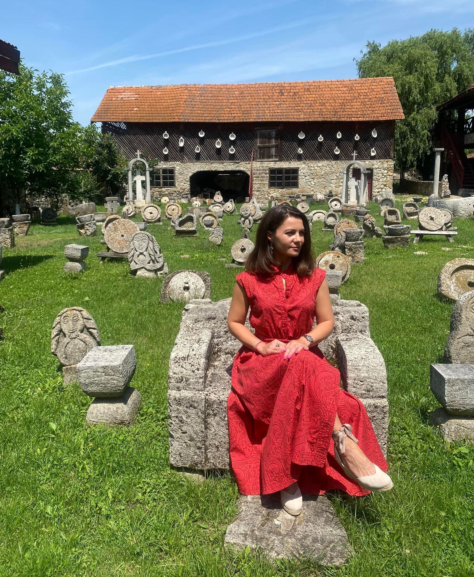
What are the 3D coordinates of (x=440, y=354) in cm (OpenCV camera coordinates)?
(240, 78, 546)

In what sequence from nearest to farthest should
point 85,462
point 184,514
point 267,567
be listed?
point 267,567
point 184,514
point 85,462

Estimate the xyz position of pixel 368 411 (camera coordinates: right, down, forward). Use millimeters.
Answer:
(872, 811, 3061)

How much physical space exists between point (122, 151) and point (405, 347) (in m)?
27.4

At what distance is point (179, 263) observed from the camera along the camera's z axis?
36.6ft

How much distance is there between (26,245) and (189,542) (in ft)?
46.2

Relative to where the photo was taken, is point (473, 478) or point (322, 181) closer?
point (473, 478)

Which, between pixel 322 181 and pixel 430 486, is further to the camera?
pixel 322 181

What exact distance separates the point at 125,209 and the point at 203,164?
1099 cm

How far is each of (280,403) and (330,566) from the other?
882 mm

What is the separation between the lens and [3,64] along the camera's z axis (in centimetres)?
791

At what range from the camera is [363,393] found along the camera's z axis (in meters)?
3.09

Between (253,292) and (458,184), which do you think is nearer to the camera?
(253,292)

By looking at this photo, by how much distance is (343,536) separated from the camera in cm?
262

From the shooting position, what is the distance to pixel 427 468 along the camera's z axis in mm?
3283

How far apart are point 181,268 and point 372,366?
779 cm

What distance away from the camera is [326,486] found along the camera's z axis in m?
2.96

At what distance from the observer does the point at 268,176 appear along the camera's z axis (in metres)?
29.7

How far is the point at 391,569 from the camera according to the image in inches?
96.7

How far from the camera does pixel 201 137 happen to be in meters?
29.3

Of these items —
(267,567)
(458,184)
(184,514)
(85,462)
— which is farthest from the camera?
(458,184)

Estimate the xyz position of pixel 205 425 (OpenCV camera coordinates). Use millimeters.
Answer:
(-217, 952, 3205)

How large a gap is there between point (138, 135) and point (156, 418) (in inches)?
1102
